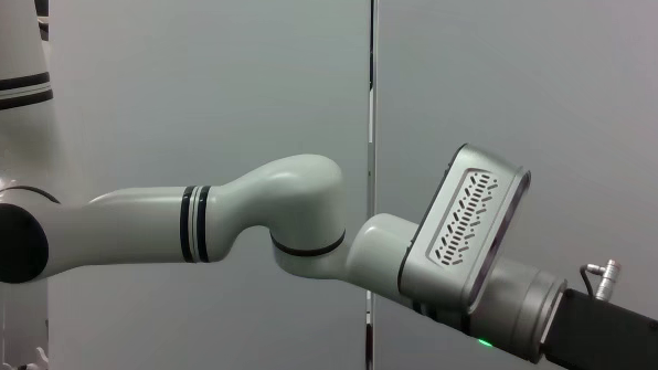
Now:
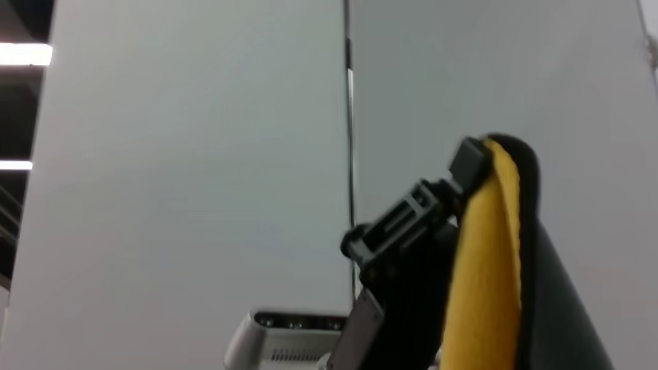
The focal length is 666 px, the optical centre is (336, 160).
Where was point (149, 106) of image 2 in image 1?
out of view
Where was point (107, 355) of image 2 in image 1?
[156, 87]
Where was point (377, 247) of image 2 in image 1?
moved
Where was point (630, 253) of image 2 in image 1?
[638, 9]
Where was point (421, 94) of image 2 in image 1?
out of view
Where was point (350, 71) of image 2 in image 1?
out of view
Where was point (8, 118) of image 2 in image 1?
out of view
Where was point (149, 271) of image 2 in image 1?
[186, 13]
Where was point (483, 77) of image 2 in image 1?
out of view
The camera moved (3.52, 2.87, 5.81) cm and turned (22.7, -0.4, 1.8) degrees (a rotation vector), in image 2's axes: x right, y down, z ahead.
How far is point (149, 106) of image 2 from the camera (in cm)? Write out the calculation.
In image 1: out of view, so can't triangulate
Depth ≈ 83.0 cm
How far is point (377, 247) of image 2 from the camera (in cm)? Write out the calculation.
In image 1: it moved, so can't triangulate
Depth ≈ 21.8 cm
